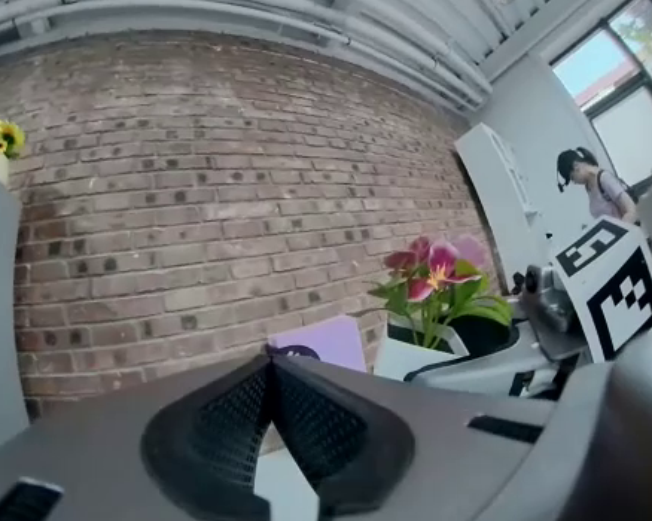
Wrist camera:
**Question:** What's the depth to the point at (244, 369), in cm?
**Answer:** 8.8 cm

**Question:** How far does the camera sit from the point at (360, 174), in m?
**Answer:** 0.955 m

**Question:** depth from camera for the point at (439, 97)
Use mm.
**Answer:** 2024 mm

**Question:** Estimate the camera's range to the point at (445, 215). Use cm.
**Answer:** 127.6 cm

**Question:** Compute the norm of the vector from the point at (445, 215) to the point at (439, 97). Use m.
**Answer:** 1.728 m

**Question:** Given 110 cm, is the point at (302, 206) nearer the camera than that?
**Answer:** Yes

